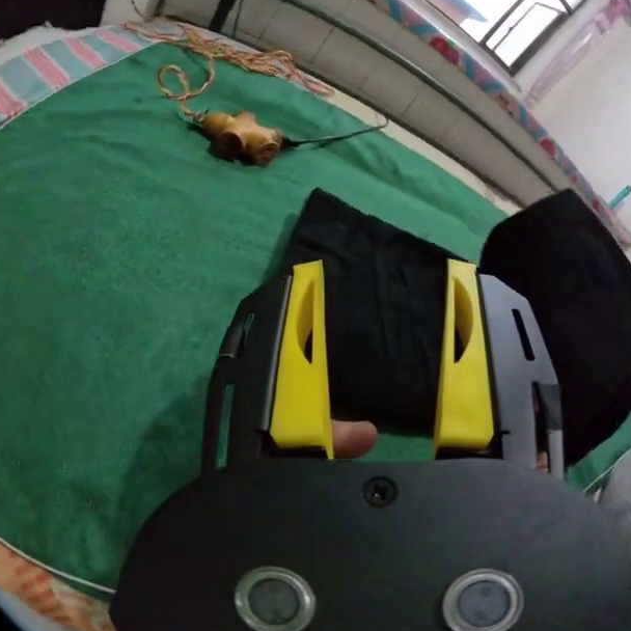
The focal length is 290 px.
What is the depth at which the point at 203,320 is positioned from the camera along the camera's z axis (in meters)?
0.245

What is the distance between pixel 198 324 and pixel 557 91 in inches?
175.77

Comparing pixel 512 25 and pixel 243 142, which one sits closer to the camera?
pixel 243 142

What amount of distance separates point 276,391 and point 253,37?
4.604 feet

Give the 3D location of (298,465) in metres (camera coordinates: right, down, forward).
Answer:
(-0.005, 0.031, 0.058)

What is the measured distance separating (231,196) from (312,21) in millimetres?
1103

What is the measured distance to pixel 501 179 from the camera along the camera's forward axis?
133.3cm

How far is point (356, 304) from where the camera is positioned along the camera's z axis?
0.312 m

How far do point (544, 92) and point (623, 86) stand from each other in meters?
1.066

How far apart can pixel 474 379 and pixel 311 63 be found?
1.384 metres

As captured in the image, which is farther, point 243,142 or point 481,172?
point 481,172

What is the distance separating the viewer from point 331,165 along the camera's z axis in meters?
0.477

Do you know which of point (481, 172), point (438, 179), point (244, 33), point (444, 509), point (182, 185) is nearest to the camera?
point (444, 509)

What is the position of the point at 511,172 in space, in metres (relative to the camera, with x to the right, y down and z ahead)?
(1.113, -0.818, 1.287)

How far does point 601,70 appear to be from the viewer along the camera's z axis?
1.468 metres

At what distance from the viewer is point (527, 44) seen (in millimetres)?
1869

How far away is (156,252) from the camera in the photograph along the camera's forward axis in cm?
25.1

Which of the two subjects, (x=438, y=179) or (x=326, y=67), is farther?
(x=326, y=67)

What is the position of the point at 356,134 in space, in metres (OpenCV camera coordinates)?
(0.073, -0.387, 0.546)

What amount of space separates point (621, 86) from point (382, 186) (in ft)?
13.224

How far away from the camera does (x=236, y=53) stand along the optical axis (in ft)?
1.644

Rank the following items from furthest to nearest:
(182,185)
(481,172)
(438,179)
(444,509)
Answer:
(481,172) → (438,179) → (182,185) → (444,509)

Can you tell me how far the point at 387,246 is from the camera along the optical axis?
1.267 ft
